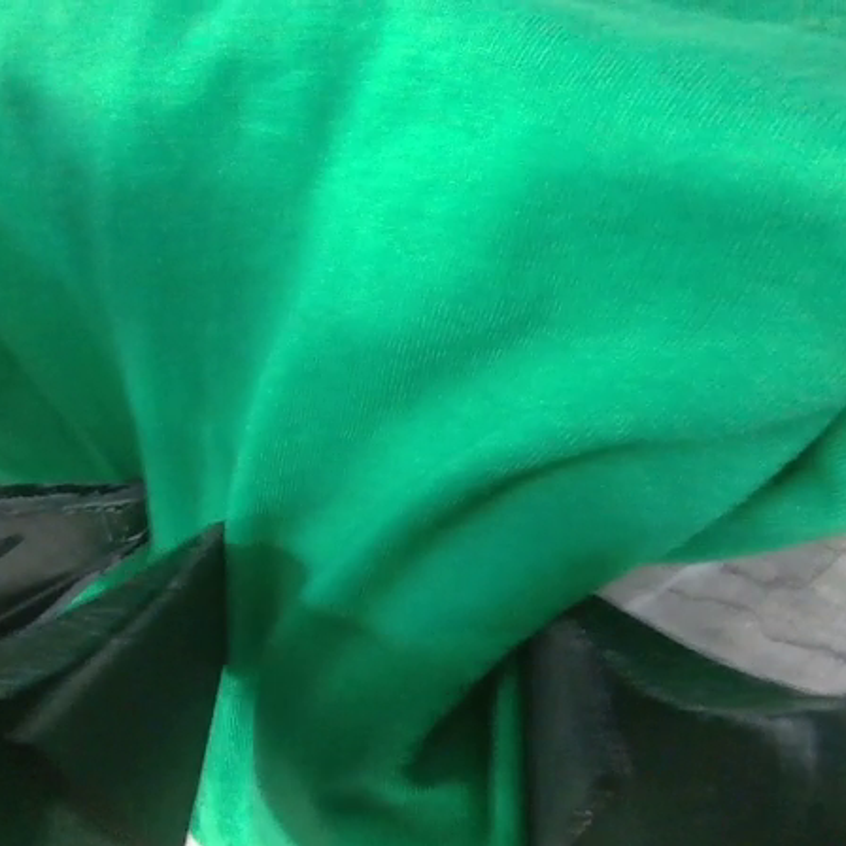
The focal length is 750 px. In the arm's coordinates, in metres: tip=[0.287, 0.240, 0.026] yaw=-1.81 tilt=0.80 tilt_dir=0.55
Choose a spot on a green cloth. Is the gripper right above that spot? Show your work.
Green cloth: pixel (497, 303)
Going straight down, the gripper lands at: (362, 541)
Error right in the image ≈ 0.034 m
Error up in the image ≈ 0.051 m
Image right, in the arm's axes = (cos(yaw), sin(yaw)) = (cos(-1.81), sin(-1.81)) = (-0.237, -0.972)
Image up, in the arm's axes = (-sin(yaw), cos(yaw)) = (0.972, -0.237)
Move = error right × image right + error up × image up = 0.034 × (-0.237, -0.972) + 0.051 × (0.972, -0.237) = (0.042, -0.045) m
Goal = tip + move = (0.287, 0.240) + (0.042, -0.045) = (0.329, 0.195) m
Length of the move = √(0.042² + (-0.045)²) = 0.062 m
Lined up (within 0.02 m)? 0.062 ≥ 0.02, so no
